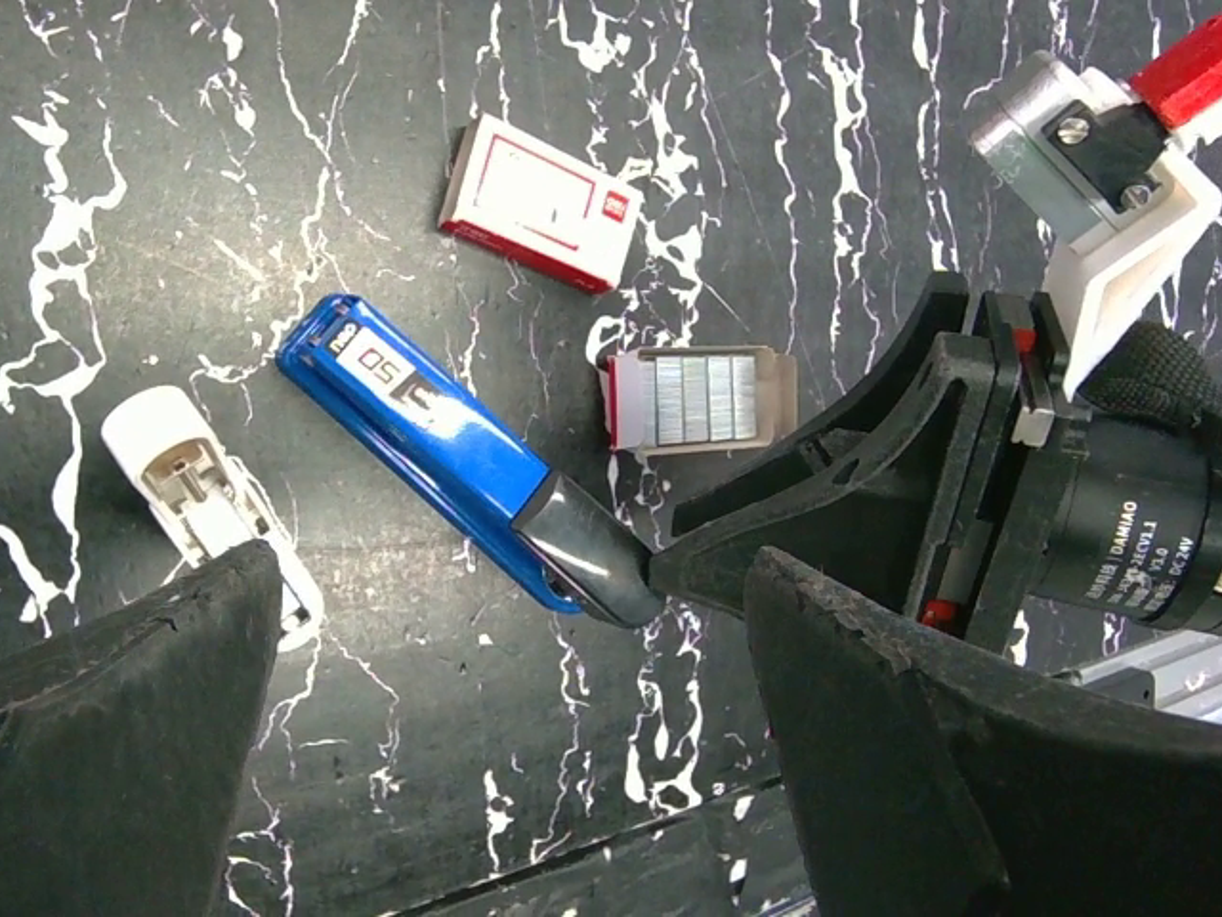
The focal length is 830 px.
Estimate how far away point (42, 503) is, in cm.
24.2
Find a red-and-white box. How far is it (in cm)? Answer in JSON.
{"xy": [535, 205], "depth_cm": 28.8}
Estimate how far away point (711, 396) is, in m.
0.340
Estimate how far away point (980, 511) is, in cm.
20.8
